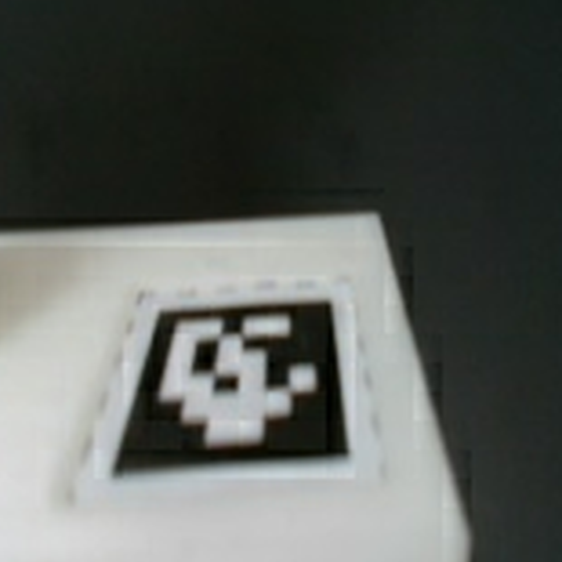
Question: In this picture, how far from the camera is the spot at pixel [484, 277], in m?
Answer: ~0.134 m

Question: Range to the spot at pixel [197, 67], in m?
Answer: ~0.124 m

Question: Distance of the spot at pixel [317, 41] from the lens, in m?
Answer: ~0.123 m

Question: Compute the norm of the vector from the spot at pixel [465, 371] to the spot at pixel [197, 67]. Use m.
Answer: ~0.075 m

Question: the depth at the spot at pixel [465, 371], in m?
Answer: ~0.138 m

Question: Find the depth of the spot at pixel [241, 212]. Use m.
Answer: ~0.130 m

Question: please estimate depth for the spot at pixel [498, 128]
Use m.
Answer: ~0.127 m

